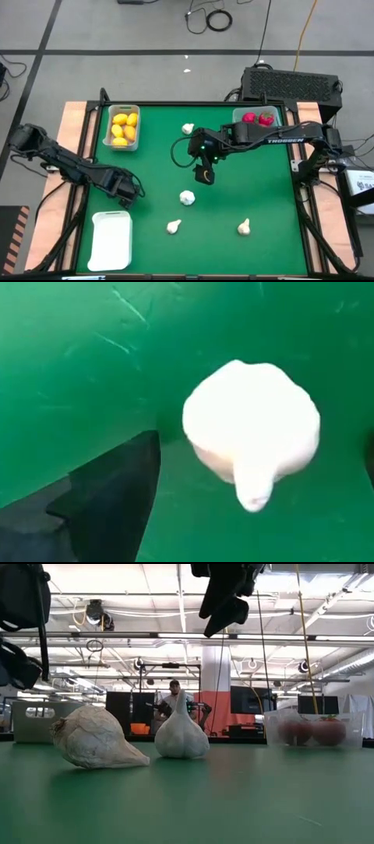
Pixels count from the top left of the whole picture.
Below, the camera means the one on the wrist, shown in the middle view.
Report fingertip-to-whitish garlic bulb at 252,429 range.

The separation between the fingertips and the whitish garlic bulb at 252,429 measures 2.7 cm.

